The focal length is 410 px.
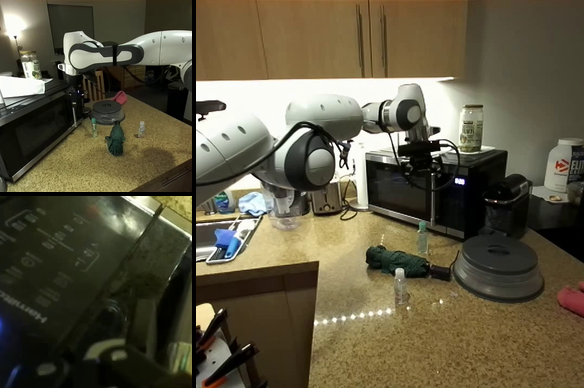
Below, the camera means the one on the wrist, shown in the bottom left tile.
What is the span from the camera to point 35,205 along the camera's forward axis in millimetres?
257

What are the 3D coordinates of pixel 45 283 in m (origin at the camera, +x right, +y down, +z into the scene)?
(-0.023, -0.004, 0.209)

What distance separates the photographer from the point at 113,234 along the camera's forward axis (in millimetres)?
273

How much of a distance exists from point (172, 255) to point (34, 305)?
0.131 metres

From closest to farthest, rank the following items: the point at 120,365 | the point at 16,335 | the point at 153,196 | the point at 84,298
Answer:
the point at 120,365
the point at 16,335
the point at 84,298
the point at 153,196

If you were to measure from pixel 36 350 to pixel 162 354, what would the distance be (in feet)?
0.169

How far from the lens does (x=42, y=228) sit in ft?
0.794

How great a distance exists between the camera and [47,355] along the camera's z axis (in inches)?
6.96

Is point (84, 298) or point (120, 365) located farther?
point (84, 298)

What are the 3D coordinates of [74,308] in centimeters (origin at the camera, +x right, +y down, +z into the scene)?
(-1.0, 0.8, 20.4)

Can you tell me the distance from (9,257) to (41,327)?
45 mm

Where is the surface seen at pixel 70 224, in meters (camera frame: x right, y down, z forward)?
(-0.015, -0.042, 0.258)

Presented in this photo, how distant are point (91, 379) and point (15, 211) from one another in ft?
0.493

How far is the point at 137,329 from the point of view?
134mm

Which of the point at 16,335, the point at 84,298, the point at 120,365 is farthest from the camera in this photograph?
the point at 84,298

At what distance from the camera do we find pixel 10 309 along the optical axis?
187 millimetres

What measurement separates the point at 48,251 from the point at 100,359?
0.398 feet

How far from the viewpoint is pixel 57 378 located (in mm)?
109

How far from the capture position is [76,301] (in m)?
0.209

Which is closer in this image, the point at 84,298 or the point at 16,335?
the point at 16,335

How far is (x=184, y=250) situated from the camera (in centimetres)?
30.4

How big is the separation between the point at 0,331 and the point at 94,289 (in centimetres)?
6.0
